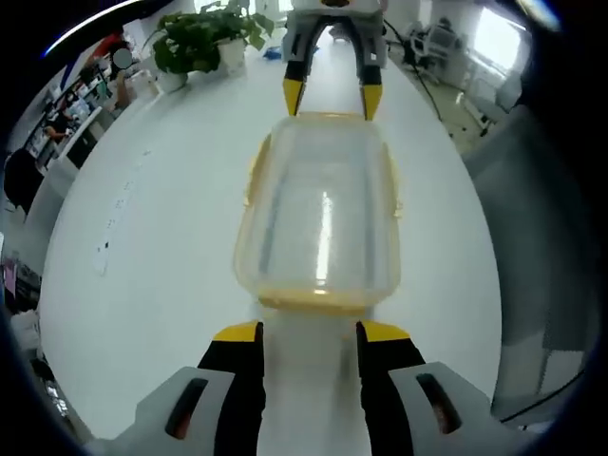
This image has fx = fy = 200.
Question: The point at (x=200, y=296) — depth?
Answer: 17.8 centimeters or so.

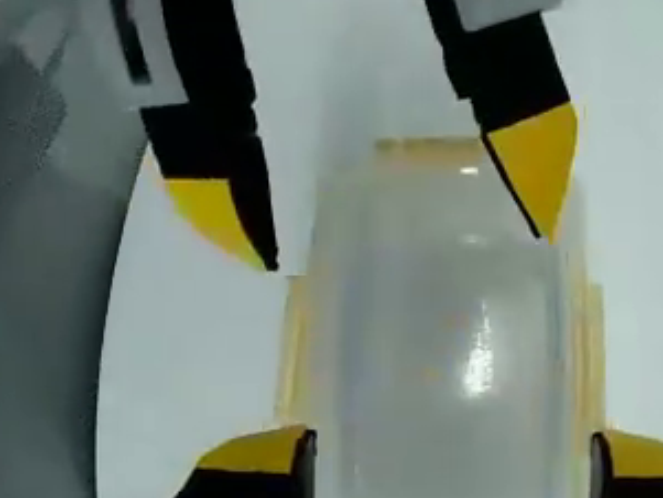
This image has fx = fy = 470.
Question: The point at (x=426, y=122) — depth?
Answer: 27.8 centimeters or so.

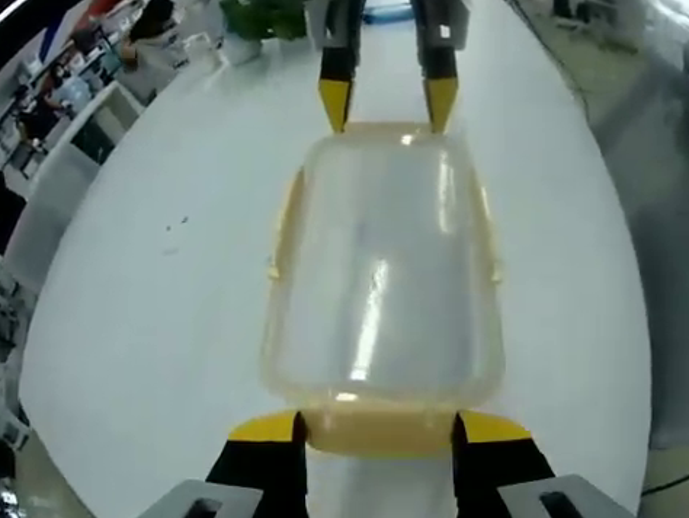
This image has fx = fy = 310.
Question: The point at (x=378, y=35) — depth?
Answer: 59.7 centimeters or so.

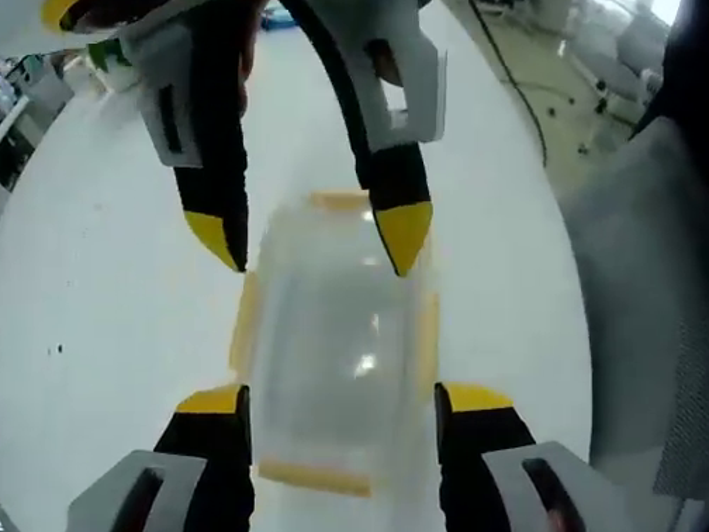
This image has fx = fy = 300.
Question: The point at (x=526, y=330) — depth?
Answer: 22.5 centimeters or so.

